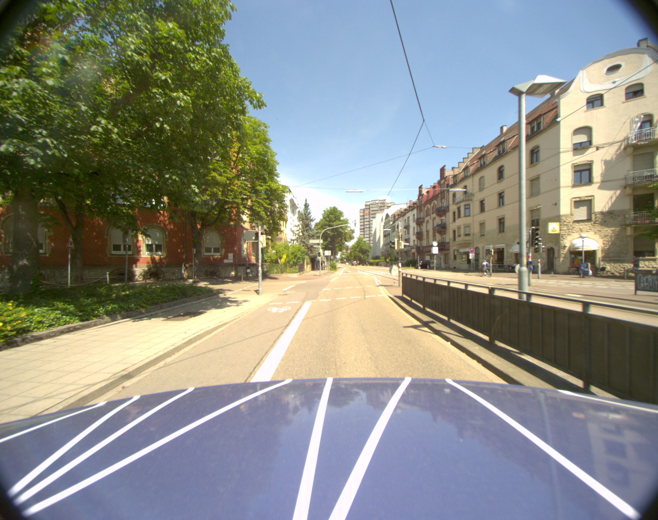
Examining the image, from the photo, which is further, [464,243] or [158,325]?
[464,243]

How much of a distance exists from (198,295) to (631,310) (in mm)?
16077

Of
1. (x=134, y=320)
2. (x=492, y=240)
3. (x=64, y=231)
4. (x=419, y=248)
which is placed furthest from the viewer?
(x=419, y=248)

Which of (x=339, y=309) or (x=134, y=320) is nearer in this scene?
(x=134, y=320)

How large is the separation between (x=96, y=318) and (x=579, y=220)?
34.3 m

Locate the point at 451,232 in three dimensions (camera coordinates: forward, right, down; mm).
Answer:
(43154, 22694, -5664)

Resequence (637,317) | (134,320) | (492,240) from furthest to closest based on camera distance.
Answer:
1. (492,240)
2. (637,317)
3. (134,320)

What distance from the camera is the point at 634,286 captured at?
941cm

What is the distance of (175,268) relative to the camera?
799 inches

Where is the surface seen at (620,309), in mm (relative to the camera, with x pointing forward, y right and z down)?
(8210, 10323, 1673)

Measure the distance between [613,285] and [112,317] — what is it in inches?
1144

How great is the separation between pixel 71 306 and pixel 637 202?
138 ft

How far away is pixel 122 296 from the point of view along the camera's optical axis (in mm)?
7328

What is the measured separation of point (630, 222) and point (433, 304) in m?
28.1

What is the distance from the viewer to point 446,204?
45048 mm

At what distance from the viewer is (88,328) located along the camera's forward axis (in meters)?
5.29

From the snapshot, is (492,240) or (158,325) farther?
(492,240)

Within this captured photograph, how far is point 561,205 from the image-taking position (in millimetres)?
22623

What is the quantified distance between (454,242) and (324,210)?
25.2 m

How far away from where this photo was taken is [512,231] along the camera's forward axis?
94.1ft

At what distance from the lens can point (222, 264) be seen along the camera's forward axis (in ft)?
72.6

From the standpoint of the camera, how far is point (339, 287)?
16.4 metres

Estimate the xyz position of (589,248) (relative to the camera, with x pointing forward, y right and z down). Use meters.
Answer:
(20.91, 23.43, -1.23)
